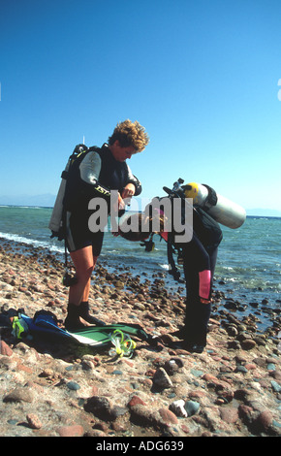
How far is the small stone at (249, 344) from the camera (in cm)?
471.5
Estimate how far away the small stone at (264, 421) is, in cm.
257.4
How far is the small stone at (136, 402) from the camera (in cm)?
265.8
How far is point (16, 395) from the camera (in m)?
2.467
